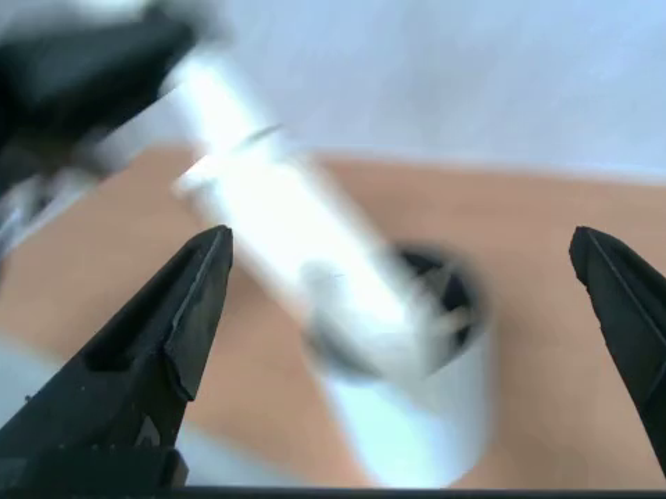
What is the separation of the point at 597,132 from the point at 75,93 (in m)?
0.69

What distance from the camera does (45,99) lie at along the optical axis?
0.19 meters

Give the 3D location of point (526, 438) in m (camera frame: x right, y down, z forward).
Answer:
(0.202, 0.199, 0.461)

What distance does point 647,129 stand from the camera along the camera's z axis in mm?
612

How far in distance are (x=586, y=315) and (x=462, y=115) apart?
1.255ft

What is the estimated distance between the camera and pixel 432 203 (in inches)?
31.32

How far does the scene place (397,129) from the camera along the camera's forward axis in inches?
33.00

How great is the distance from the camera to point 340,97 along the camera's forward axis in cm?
85.8

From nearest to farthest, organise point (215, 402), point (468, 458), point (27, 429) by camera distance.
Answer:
point (27, 429) < point (468, 458) < point (215, 402)

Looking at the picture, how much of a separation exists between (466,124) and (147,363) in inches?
29.83

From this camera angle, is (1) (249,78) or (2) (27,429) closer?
(2) (27,429)

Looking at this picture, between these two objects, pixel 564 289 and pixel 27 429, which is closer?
pixel 27 429

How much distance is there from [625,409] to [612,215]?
322mm

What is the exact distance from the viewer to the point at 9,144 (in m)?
0.20

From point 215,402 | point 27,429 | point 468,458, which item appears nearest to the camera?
point 27,429

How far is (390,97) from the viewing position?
0.80 meters

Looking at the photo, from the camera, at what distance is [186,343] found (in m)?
0.10

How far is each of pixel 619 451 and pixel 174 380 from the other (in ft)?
1.60

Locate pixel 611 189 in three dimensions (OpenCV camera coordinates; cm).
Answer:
(43.6, -9.5, 67.9)

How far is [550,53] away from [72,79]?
0.62m

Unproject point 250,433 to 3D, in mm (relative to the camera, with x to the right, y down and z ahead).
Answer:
(-97, 218, 546)

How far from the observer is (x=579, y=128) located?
66.0 centimetres

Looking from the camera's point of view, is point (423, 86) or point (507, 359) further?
point (423, 86)
